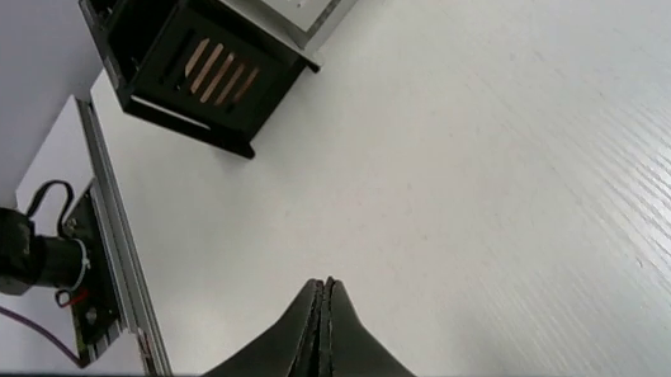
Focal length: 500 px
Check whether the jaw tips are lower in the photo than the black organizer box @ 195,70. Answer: Yes.
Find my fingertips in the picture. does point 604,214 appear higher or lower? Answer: Higher.
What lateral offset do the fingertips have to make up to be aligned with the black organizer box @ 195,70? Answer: Left: 4.5 inches.
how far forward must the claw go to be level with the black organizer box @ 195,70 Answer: 10.4 inches.
